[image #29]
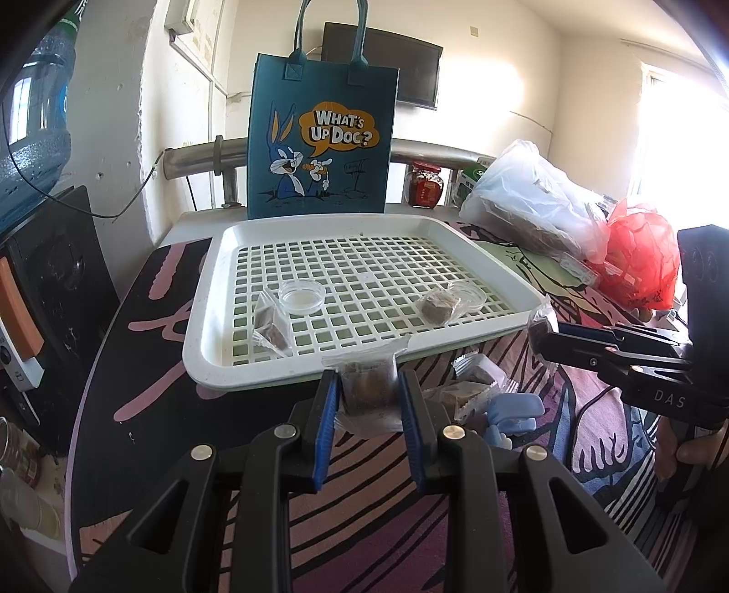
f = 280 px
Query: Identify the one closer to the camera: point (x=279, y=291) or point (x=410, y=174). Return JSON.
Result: {"value": "point (x=279, y=291)"}
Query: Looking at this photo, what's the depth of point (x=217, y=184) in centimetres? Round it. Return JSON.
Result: {"value_cm": 91}
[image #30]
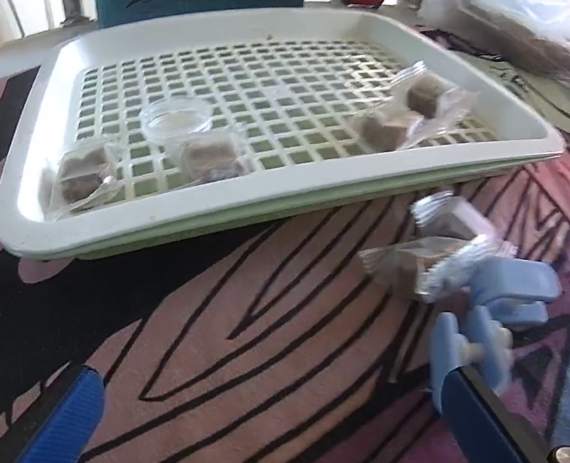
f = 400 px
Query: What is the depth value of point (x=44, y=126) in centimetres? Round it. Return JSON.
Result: {"value_cm": 19}
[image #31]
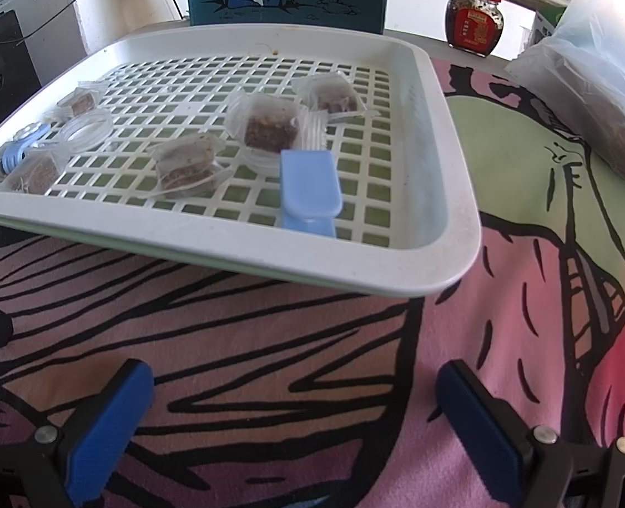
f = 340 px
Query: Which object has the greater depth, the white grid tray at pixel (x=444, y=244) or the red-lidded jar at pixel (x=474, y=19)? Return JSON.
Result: {"value": "red-lidded jar"}
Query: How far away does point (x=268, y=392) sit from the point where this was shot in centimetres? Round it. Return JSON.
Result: {"value_cm": 11}
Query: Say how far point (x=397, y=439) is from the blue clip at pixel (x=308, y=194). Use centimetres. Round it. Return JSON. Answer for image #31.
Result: {"value_cm": 9}
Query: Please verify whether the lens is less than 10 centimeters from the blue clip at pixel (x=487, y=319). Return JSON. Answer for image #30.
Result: {"value": false}
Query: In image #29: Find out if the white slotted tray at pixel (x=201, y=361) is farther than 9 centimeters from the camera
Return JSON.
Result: {"value": true}
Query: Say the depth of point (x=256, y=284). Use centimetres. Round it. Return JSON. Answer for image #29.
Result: {"value_cm": 25}
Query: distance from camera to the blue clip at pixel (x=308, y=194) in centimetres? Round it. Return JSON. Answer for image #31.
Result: {"value_cm": 11}
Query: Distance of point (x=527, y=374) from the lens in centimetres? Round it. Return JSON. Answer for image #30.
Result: {"value_cm": 14}
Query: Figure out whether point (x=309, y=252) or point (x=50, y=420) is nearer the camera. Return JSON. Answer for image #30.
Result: {"value": "point (x=50, y=420)"}
